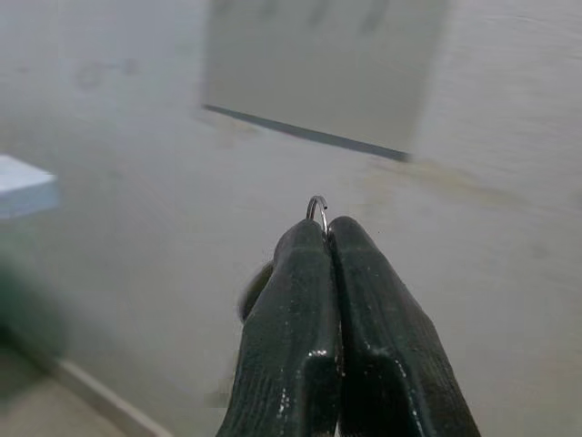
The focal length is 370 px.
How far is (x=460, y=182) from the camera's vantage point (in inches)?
14.76

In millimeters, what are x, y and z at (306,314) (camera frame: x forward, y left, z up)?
(60, -2, -16)

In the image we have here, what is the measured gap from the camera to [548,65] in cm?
31.8

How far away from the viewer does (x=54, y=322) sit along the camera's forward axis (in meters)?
0.880

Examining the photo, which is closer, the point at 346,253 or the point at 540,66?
the point at 346,253

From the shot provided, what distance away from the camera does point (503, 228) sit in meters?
0.368

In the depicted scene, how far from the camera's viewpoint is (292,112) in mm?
442

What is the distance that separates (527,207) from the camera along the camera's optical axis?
35.3 cm

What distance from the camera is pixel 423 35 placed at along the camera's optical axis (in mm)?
355

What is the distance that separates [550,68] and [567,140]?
65mm

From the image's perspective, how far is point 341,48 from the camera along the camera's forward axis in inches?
15.48

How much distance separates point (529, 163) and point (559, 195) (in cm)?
3.9

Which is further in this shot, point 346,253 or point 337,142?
point 337,142

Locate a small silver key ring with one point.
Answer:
(317, 208)

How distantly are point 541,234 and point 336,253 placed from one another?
0.360 m

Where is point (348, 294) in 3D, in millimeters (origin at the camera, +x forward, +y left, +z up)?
(67, -10, -14)

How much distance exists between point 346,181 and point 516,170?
6.77 inches

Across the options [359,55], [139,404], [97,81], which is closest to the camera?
[359,55]
